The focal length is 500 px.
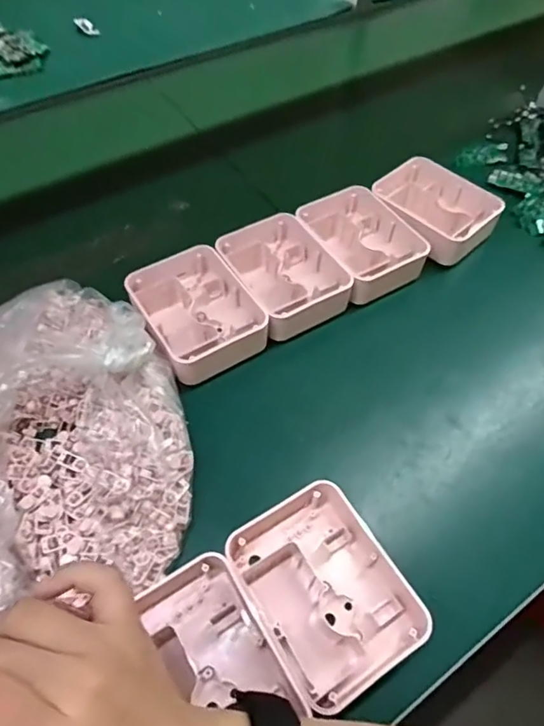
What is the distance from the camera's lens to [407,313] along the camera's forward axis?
571 mm

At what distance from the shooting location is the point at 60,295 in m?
0.468

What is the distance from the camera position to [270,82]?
2.850ft

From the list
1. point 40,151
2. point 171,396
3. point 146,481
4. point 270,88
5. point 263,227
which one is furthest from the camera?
point 270,88

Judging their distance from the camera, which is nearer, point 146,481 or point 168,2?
point 146,481

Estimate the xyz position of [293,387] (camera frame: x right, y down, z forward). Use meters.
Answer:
(0.023, 0.026, 0.527)

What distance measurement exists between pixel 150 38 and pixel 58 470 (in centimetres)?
81.3

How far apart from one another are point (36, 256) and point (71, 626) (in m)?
0.478

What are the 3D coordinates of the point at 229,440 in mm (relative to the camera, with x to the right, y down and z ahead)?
(-43, 78, 501)

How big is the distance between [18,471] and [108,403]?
0.281 ft

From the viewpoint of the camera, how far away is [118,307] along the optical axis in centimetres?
45.3

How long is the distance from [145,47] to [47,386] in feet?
2.395

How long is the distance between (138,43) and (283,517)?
0.862 metres

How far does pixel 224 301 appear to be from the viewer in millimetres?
515

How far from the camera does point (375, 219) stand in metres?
0.575

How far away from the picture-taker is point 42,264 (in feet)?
1.877

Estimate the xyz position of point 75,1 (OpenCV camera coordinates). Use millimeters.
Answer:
(-322, -593, 817)

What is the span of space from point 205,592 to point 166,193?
0.486m

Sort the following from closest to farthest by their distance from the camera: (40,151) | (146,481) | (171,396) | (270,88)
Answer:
(146,481) < (171,396) < (40,151) < (270,88)

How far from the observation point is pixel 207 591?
372 millimetres

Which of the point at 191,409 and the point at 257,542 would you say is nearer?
the point at 257,542

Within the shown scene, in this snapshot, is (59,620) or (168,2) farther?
(168,2)

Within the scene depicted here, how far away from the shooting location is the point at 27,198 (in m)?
0.592
